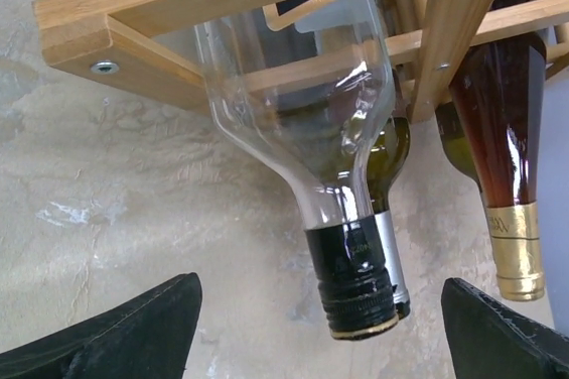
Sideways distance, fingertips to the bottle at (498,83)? right: 0.098 metres
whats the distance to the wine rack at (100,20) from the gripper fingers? 0.099 metres
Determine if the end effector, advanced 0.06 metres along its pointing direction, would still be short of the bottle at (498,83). yep
